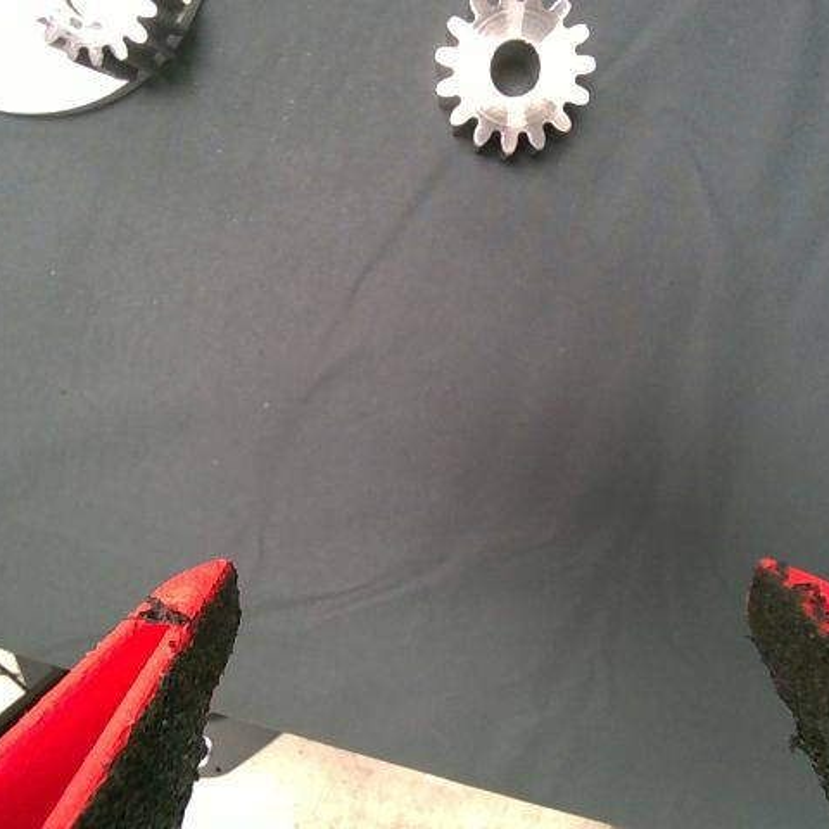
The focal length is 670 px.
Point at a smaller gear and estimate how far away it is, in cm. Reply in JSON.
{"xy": [126, 38], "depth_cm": 20.7}
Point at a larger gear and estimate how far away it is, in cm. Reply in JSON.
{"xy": [506, 25], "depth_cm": 20.6}
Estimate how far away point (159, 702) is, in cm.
7.2
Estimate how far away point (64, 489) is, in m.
0.278
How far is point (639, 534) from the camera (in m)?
0.282
